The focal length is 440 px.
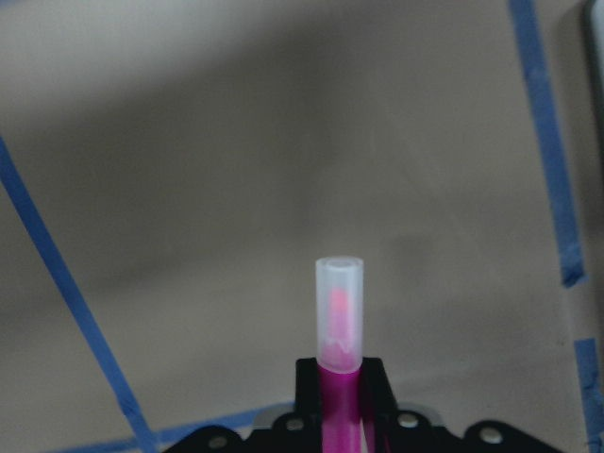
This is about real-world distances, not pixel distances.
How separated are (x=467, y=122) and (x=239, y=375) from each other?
0.539ft

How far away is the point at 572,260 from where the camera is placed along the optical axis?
19.8cm

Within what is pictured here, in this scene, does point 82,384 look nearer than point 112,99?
No

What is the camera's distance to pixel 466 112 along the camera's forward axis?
0.178 meters

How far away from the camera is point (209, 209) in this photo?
19.8 centimetres

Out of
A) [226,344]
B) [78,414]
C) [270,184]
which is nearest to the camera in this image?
[270,184]

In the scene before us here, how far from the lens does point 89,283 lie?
213mm

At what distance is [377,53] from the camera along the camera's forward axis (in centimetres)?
17.2

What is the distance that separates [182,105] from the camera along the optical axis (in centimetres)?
18.2

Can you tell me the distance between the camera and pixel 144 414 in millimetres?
242

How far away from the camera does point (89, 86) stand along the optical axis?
0.181m

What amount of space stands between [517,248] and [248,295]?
12.6 cm

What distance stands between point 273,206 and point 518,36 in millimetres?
118

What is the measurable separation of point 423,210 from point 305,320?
77 millimetres

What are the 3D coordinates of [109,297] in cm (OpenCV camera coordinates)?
(-9.8, 3.5, 21.6)

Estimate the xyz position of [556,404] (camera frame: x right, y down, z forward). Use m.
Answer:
(0.127, 0.092, 0.227)

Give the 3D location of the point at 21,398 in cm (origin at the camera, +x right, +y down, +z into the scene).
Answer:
(-15.8, 9.5, 24.1)

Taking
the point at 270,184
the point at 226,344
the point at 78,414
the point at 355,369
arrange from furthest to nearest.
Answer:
1. the point at 78,414
2. the point at 226,344
3. the point at 270,184
4. the point at 355,369

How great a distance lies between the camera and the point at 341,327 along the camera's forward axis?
0.471 feet

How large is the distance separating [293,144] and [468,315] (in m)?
0.116

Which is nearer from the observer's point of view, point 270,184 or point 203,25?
point 203,25

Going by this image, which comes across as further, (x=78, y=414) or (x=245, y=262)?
(x=78, y=414)

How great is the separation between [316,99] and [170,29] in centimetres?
6.3
